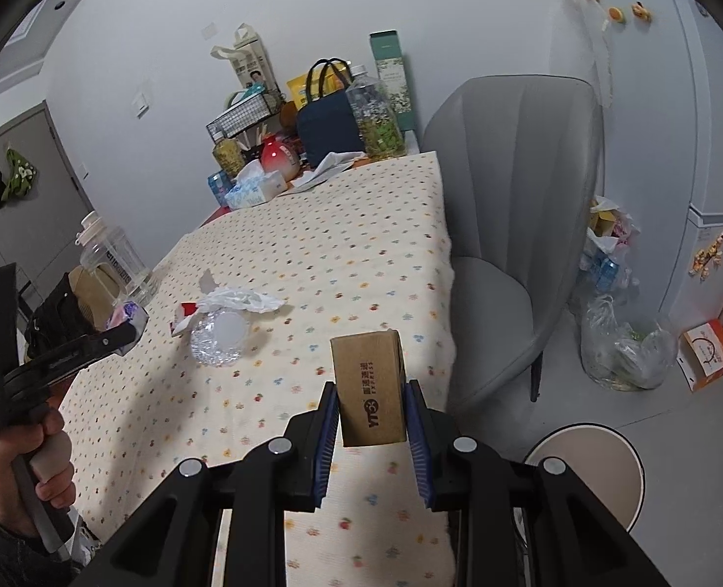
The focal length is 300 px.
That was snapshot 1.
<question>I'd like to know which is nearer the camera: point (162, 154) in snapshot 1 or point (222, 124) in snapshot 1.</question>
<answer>point (222, 124) in snapshot 1</answer>
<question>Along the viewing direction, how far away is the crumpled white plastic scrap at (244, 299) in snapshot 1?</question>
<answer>12.4 inches</answer>
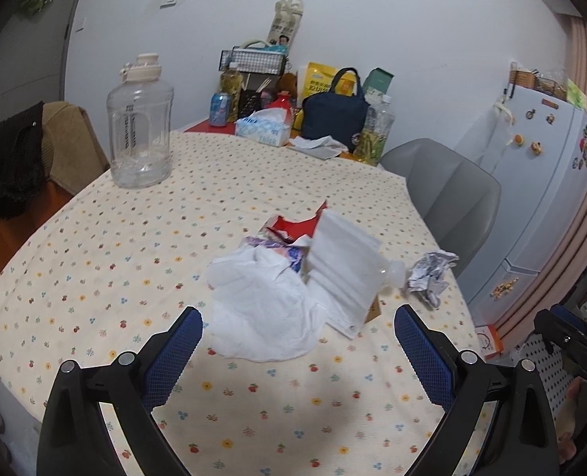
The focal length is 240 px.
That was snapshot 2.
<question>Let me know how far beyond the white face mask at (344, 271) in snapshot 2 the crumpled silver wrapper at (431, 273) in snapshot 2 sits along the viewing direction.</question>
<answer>1.9 inches</answer>
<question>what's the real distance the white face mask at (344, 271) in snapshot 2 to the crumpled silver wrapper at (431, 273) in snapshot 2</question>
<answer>5.4 inches</answer>
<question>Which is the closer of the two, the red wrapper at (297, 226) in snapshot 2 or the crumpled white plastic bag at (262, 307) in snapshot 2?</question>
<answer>the crumpled white plastic bag</answer>
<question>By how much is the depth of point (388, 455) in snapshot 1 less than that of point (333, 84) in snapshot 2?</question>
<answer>20.8 inches</answer>
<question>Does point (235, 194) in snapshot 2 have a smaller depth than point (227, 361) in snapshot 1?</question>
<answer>no</answer>
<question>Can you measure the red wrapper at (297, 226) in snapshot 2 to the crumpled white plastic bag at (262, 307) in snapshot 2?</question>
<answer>6.1 inches</answer>
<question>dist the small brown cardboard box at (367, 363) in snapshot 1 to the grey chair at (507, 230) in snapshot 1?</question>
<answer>25.0 inches</answer>
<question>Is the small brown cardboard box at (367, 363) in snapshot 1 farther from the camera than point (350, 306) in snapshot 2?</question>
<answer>no</answer>
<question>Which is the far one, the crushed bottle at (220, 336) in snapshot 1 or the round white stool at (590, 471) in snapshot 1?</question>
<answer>the round white stool</answer>
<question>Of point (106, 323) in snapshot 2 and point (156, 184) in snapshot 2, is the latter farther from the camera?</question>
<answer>yes</answer>
